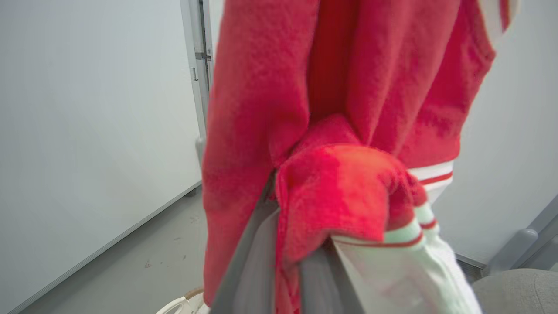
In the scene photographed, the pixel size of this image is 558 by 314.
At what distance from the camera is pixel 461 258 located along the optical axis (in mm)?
593

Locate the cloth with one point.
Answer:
(340, 87)

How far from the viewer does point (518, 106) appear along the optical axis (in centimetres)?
40.6

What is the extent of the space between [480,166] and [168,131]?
0.798 metres

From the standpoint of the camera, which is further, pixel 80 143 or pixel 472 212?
pixel 472 212

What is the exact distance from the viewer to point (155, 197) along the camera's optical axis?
63.6 centimetres

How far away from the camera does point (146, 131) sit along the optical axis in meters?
0.549

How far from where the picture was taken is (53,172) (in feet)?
1.316

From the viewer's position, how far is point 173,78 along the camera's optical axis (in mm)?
564

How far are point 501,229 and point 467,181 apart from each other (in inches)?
6.34

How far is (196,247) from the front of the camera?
653mm

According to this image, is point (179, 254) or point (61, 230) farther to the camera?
point (179, 254)

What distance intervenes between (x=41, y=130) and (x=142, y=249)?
427mm

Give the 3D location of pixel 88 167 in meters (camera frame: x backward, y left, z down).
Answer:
(-0.454, 0.416, 0.023)

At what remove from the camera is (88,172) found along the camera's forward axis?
0.458m

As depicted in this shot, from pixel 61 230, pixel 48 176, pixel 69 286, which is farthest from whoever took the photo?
pixel 69 286

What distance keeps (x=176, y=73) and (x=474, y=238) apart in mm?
917

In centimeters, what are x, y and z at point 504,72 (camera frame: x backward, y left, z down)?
(-39.5, -44.2, -16.6)
